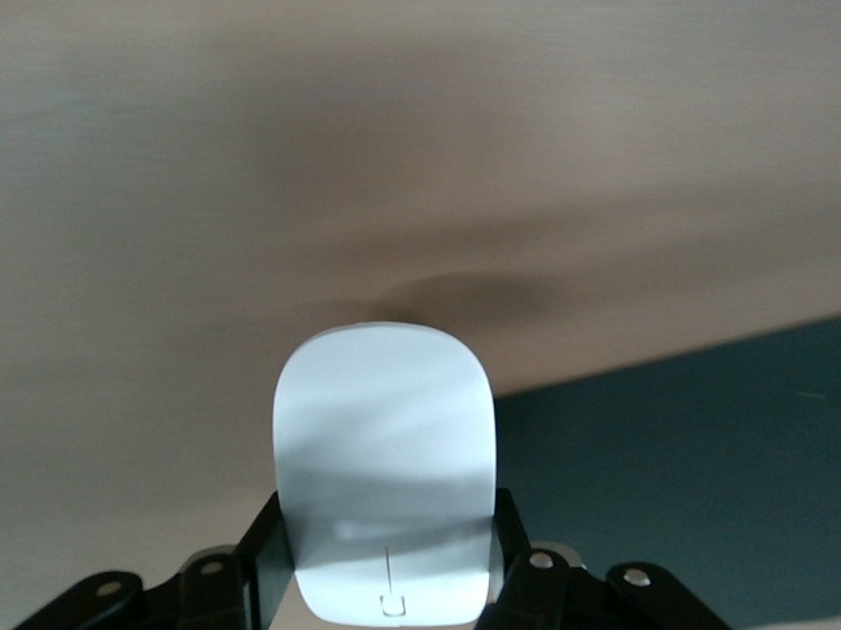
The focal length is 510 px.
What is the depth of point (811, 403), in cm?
17.6
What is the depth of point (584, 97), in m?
0.133
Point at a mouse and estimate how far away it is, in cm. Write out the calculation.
Location: (384, 429)
Edges: (276, 474), (494, 474)
Span in the image = 494 − 276 = 218 px
Real span ≈ 6.1 cm
Distance from the camera = focal length × real span / span in the image = 510 × 6.1 / 218 = 14.3 cm
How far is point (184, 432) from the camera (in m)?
0.184
